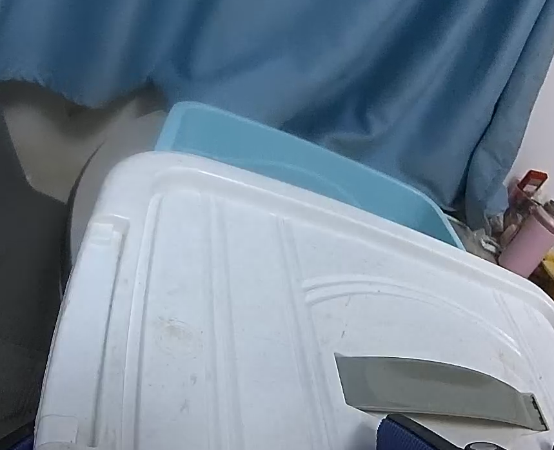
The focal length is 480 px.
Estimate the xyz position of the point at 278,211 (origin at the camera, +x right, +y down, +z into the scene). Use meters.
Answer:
(0.001, -0.007, 0.228)

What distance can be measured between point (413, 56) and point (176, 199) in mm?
822

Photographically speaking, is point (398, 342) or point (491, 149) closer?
point (398, 342)

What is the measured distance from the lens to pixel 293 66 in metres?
0.844

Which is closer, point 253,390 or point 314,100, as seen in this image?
point 253,390

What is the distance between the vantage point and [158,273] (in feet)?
0.523

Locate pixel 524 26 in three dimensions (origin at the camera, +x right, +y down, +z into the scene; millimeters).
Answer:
(501, -419, 836)

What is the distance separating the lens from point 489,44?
0.887 m

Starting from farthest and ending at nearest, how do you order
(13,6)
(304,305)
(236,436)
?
(13,6), (304,305), (236,436)

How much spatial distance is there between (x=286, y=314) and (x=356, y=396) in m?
0.039

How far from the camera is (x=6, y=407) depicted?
1.951 feet

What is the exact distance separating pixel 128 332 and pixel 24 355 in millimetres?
675

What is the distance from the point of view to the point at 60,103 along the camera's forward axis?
0.973m

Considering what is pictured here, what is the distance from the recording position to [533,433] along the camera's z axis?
7.40 inches

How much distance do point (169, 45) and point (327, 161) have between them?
0.535m

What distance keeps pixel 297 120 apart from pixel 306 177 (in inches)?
19.02

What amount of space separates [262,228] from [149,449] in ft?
0.397

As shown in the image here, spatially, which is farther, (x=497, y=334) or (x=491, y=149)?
(x=491, y=149)

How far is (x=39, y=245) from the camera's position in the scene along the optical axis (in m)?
0.882

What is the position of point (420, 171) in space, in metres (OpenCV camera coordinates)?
(0.319, -0.126, 1.051)

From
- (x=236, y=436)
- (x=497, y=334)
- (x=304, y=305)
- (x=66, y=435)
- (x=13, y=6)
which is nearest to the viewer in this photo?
(x=66, y=435)

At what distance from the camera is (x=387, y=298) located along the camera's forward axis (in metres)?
0.214

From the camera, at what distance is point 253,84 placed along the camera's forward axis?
2.778ft
